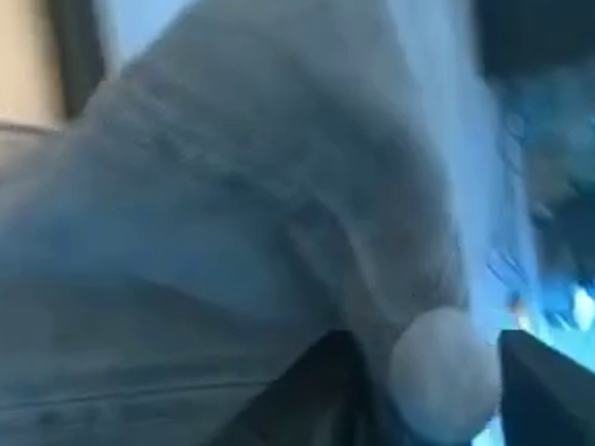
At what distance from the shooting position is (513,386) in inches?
3.60

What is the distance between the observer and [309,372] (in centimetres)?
8.8

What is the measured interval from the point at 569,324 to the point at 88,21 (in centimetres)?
287.3

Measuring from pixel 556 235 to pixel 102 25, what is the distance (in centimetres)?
281.1

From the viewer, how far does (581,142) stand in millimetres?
2795

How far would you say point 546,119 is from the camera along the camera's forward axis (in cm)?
276.4

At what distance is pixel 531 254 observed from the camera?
2.782 meters

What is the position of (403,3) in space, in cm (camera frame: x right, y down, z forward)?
(35.2, -71.8, 222.3)

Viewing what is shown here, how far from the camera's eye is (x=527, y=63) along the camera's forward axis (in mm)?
2492

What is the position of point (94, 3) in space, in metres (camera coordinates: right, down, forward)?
(-0.088, -0.096, 0.309)

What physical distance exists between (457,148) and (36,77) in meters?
2.217

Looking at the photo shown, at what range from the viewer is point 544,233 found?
2.868 m

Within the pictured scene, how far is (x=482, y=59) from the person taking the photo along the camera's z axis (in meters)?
2.599

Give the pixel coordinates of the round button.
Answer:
(440, 376)
